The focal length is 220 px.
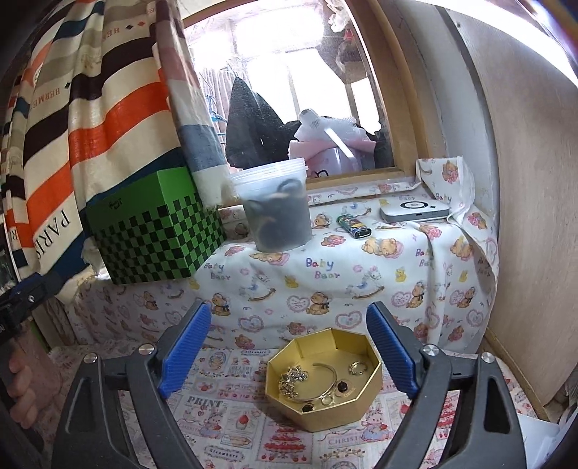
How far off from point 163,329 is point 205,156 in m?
0.294

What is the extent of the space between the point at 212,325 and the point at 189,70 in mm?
397

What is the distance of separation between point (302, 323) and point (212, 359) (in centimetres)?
15.3

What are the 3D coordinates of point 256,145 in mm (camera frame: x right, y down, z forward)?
(-85, -253, 531)

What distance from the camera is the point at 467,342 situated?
25.5cm

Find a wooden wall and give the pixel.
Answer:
[534, 216]

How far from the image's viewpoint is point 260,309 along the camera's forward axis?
0.927 ft

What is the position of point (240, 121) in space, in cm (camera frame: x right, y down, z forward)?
(-14.2, -35.4, 56.6)

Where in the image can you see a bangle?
[327,382]

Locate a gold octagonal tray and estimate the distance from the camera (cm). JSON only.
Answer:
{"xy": [356, 400], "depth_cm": 14.9}

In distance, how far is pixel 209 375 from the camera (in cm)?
26.1

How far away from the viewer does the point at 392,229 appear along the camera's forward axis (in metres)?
0.243

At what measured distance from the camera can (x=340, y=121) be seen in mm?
368

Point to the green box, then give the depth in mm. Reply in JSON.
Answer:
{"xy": [155, 235], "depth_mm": 233}

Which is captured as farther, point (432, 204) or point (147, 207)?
point (432, 204)

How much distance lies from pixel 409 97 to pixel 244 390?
52.5cm

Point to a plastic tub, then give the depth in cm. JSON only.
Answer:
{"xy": [276, 205], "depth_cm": 25.0}

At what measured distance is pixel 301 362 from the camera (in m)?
0.264

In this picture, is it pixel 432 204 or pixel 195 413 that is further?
pixel 432 204

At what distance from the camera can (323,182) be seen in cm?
37.6

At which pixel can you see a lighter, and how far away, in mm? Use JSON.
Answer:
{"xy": [356, 227], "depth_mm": 265}

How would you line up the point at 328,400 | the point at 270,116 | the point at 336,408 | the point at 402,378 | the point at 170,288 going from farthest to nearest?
1. the point at 270,116
2. the point at 170,288
3. the point at 328,400
4. the point at 336,408
5. the point at 402,378

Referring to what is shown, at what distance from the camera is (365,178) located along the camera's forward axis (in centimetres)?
36.1
